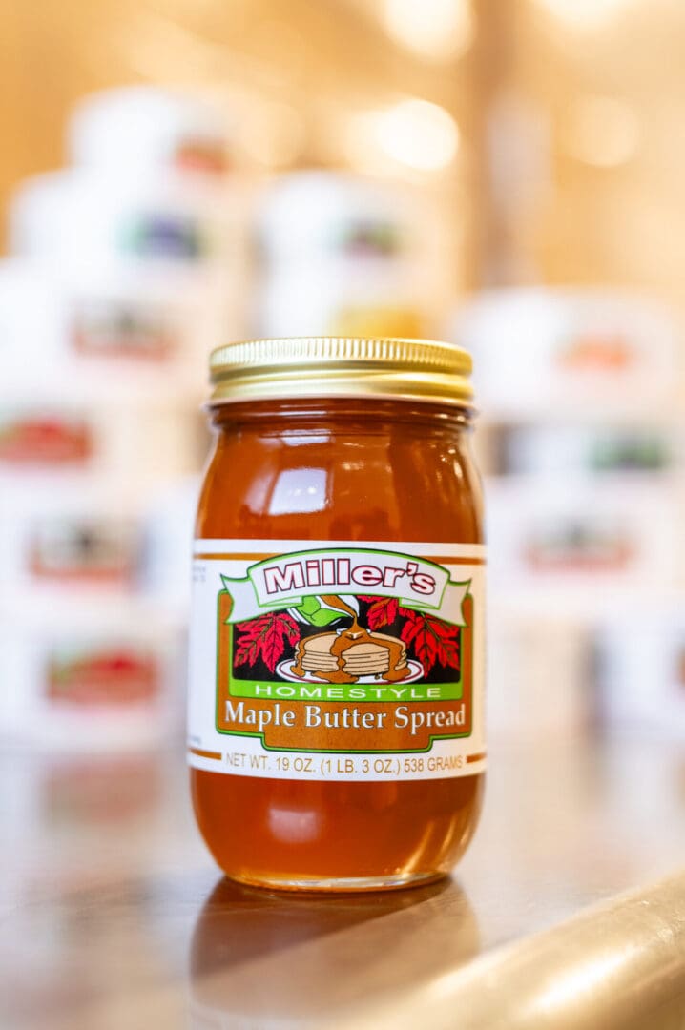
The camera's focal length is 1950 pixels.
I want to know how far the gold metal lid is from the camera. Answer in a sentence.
It's roughly 20.3 in from the lens.
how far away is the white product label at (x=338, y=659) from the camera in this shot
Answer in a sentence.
The depth is 19.9 in.
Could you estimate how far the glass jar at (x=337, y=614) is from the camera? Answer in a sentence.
I'd say 20.0 in.
